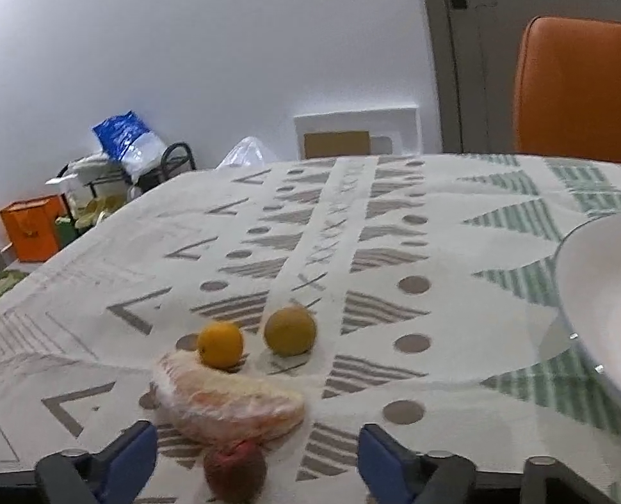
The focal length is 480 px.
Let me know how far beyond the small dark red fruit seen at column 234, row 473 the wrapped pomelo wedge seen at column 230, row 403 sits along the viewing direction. Around 3 cm
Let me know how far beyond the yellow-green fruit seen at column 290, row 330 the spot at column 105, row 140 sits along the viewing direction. Around 151 cm
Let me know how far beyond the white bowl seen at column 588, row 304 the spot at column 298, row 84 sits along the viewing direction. Around 147 cm
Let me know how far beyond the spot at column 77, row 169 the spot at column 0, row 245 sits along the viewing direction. Around 55 cm
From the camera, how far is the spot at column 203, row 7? Around 161 cm
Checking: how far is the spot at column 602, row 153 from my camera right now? Around 61 cm
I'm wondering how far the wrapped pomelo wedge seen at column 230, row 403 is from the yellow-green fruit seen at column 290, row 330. Around 6 cm
